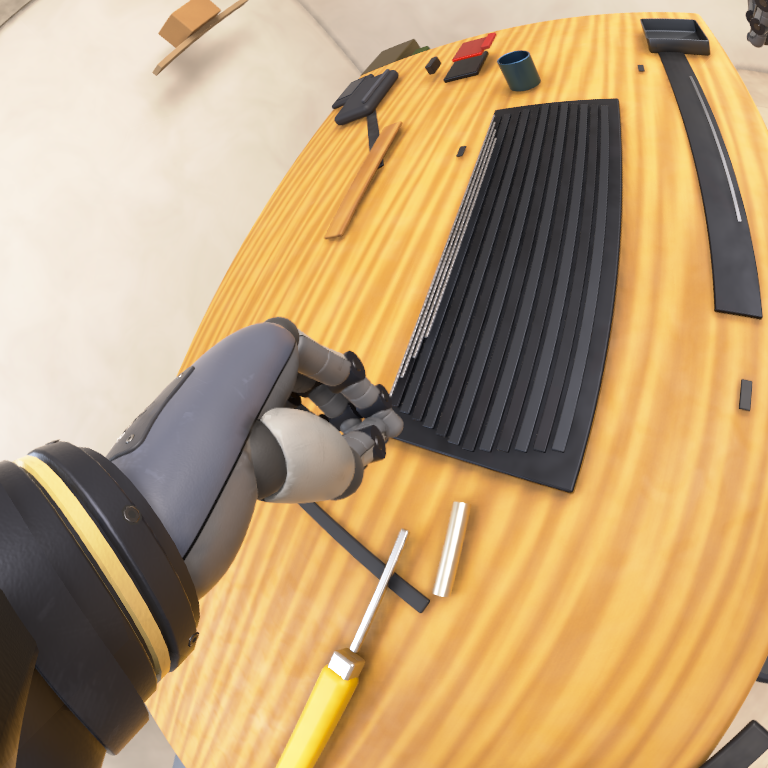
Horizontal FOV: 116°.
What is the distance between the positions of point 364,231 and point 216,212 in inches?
60.74

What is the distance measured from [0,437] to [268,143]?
6.823ft

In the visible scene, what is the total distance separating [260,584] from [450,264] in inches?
19.10

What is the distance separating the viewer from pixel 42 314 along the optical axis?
114.6 centimetres

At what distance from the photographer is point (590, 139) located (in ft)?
1.259

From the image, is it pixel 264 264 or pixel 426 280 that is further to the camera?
pixel 264 264

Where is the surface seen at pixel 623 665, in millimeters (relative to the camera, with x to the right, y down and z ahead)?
(197, 232, 205)

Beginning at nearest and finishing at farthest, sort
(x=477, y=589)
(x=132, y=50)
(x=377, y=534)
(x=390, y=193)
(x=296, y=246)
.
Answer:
(x=477, y=589) < (x=377, y=534) < (x=390, y=193) < (x=296, y=246) < (x=132, y=50)

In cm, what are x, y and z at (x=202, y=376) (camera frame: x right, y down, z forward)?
(-5.1, -0.2, 9.7)

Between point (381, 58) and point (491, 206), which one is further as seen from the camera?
point (381, 58)

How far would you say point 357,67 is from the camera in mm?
2107

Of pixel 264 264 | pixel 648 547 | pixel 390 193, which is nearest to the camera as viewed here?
pixel 648 547

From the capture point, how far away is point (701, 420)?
244 mm

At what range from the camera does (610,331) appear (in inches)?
12.14

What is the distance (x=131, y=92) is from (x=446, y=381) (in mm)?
2049

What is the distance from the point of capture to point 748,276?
0.239m

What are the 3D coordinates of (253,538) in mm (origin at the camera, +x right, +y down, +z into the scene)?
(-184, 217, 480)

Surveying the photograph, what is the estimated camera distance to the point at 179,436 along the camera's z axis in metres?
0.077

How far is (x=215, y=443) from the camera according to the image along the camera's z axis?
3.18 inches

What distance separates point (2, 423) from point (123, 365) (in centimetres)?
68.4

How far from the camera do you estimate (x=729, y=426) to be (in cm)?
22.6

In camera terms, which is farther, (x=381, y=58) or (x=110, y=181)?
(x=381, y=58)

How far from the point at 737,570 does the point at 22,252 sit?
6.953ft
